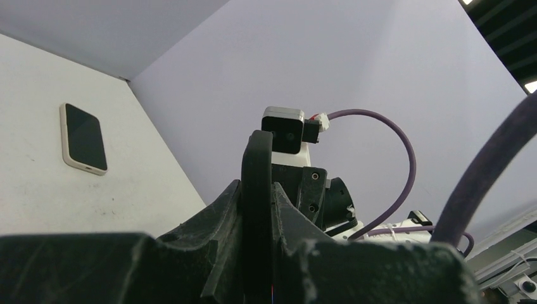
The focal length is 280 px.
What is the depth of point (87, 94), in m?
0.608
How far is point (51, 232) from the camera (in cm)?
34.9
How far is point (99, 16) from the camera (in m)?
0.615
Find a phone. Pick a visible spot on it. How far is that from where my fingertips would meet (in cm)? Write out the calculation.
Where the fingertips would meet: pixel (257, 186), depth: about 14.9 cm
Phone: pixel (83, 145), depth: about 47.9 cm
Forward = object depth - fingertip depth = 47.9 - 14.9 = 33.0 cm
Right of the fingertips: about -31.9 cm
Down from the fingertips: about -3.5 cm
Distance = sqrt(forward^2 + right^2 + down^2) = sqrt(33.0^2 + (-31.9)^2 + (-3.5)^2) = 46.0 cm
